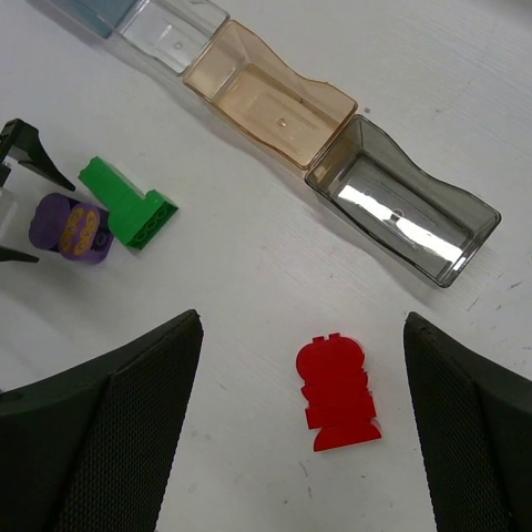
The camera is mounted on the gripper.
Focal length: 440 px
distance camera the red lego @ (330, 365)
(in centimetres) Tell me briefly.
From the lens, the red lego @ (330, 365) is about 40.1 centimetres away.
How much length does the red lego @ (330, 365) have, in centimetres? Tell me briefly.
Judging from the image, the red lego @ (330, 365) is about 9.7 centimetres long.
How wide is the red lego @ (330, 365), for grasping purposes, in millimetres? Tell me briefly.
A gripper closing on the red lego @ (330, 365) needs an opening of about 58 millimetres.
